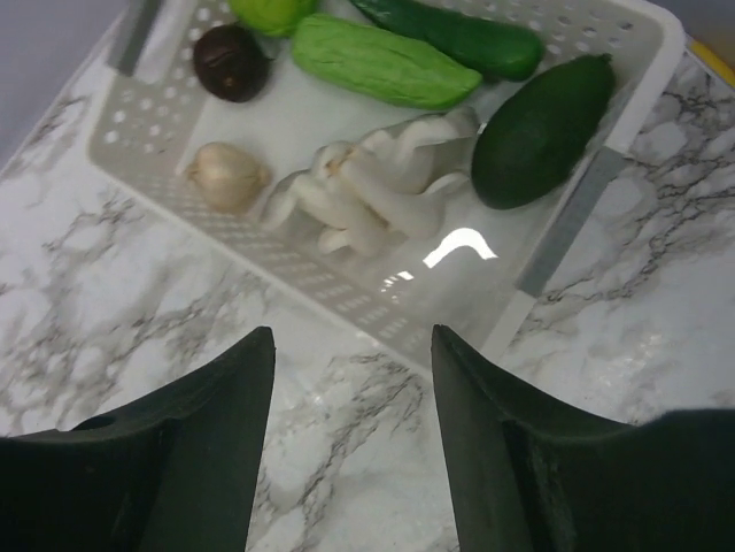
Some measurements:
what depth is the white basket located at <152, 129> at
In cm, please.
Maybe 32.7 cm.
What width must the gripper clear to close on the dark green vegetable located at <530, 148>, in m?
Something like 0.052 m.
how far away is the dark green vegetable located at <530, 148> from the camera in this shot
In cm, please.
Approximately 24.8 cm.
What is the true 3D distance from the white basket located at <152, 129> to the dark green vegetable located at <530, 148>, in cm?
Around 26.3 cm.
